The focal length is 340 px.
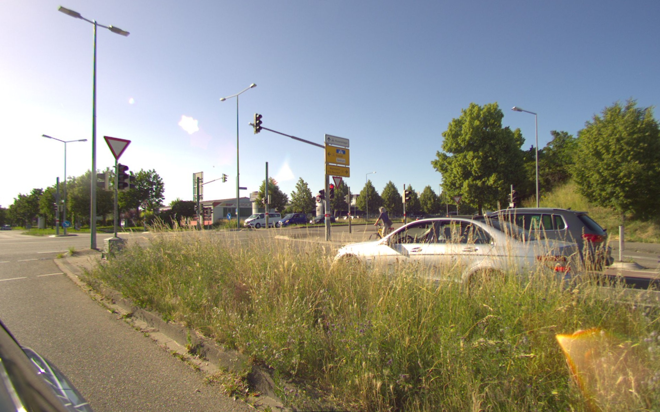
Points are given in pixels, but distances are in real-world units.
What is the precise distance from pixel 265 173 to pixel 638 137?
26.4m

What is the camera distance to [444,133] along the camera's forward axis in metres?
37.3

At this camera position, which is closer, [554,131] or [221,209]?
[554,131]

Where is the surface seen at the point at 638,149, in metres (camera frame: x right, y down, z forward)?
(16.12, -2.79, 17.64)

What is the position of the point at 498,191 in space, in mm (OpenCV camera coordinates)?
(16214, -1243, 32067)

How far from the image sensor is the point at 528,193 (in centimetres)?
3614

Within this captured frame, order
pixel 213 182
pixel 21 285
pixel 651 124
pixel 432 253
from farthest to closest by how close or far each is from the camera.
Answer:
1. pixel 213 182
2. pixel 651 124
3. pixel 21 285
4. pixel 432 253

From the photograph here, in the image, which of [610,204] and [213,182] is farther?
[213,182]

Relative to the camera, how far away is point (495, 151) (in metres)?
33.2

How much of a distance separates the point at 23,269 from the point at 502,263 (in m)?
11.9

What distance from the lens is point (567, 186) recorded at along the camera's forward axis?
93.1ft

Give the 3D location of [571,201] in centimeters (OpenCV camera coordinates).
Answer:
(1853, -28, 2574)

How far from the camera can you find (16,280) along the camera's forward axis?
25.5 feet

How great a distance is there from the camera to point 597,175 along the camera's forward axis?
61.2 feet

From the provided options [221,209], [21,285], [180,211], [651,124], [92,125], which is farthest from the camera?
[221,209]

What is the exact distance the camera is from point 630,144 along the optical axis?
1789 cm

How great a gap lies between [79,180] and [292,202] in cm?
3485

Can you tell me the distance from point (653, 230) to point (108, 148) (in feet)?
84.7

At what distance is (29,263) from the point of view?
10.6m

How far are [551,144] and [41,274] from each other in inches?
2191

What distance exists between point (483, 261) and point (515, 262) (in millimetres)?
425

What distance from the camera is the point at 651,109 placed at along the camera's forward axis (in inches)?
719

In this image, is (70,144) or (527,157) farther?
(527,157)
